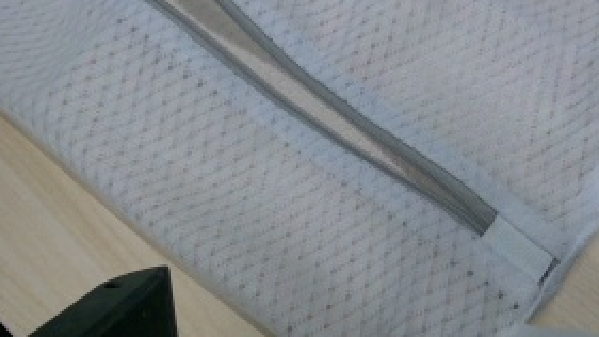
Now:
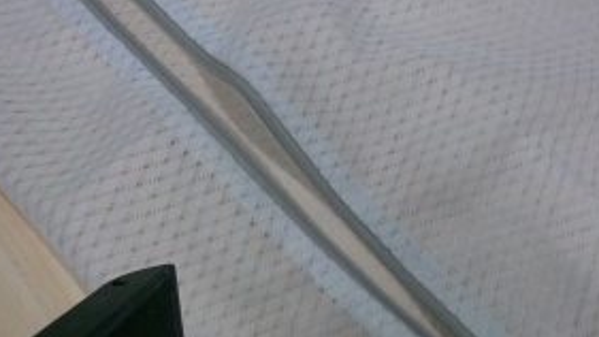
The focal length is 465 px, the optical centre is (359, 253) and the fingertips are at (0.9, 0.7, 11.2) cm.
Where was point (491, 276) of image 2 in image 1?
[445, 110]
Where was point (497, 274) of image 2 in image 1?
[451, 107]
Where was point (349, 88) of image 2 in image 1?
out of view
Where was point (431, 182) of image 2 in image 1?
[378, 34]
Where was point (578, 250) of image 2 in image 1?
[527, 76]
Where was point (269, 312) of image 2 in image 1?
[241, 171]
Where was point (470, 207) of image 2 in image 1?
[418, 53]
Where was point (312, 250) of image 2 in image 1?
[273, 111]
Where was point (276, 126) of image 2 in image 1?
[226, 3]
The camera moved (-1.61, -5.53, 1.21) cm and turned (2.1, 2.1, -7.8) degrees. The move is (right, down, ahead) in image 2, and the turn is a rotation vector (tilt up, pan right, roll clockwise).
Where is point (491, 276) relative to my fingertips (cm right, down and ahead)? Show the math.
Match in image 1: (445, 110)
Lens distortion: small
Corrected for the turn = (445, 110) rotated by (-2.1, -2.1, 7.8) degrees = (444, 141)
Disparity in y = 141 − 276 = -135 px
Pixels from centre = 141 − 253 = -112 px
Depth = (focal length × move down − pixels from centre × move ahead) / disparity = (465 × (-5.53) − (-112) × 1.21) / (-135) = (-2571.45 − (-135.52)) / (-135) = -2435.93 / (-135) = 18.0 cm
Right of the camera = (x − centre x) × depth / focal length = (491 − 359) × 18.0 / 465 = 5.1 cm
Down from the camera = (y − centre y) × depth / focal length = (276 − 253) × 18.0 / 465 = 0.9 cm
Offset = (right, down, depth) − fingertips = (5.1, 0.9, 18.0) − (0.9, 0.7, 11.2) = (4.2, 0.2, 6.8) cm
If I closed now, would that point be between the fingertips? no
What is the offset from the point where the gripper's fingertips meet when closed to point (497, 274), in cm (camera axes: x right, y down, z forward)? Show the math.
Match in image 1: (451, 107)
Lens distortion: small
Corrected for the turn = (451, 107) rotated by (-2.1, -2.1, 7.8) degrees = (450, 139)
Disparity in y = 139 − 274 = -135 px
Pixels from centre = 139 − 253 = -114 px
Depth = (focal length × move down − pixels from centre × move ahead) / disparity = (465 × (-5.53) − (-114) × 1.21) / (-135) = (-2571.45 − (-137.94)) / (-135) = -2433.51 / (-135) = 18.0 cm
Right of the camera = (x − centre x) × depth / focal length = (497 − 359) × 18.0 / 465 = 5.3 cm
Down from the camera = (y − centre y) × depth / focal length = (274 − 253) × 18.0 / 465 = 0.8 cm
Offset = (right, down, depth) − fingertips = (5.3, 0.8, 18.0) − (0.9, 0.7, 11.2) = (4.4, 0.1, 6.8) cm
If I closed now, would that point be between the fingertips? no
